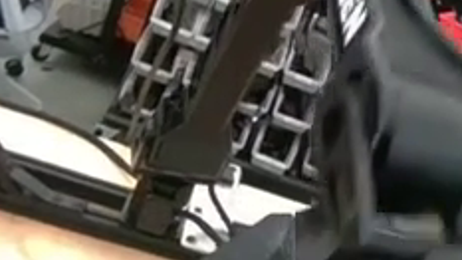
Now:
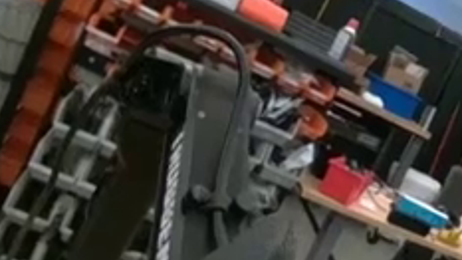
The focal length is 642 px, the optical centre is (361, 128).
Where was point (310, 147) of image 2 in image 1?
hidden
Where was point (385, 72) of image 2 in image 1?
out of view
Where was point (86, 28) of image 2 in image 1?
out of view
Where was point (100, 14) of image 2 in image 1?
out of view
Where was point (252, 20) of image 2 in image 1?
out of view
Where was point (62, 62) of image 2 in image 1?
out of view
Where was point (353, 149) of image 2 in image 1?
out of view
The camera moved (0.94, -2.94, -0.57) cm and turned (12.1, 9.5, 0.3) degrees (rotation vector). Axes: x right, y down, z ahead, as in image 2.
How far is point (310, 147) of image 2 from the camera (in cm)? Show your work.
Match in image 1: hidden, so can't triangulate
Depth: about 225.5 cm
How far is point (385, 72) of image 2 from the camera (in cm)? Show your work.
Match in image 1: out of view, so can't triangulate
Depth: about 489.3 cm
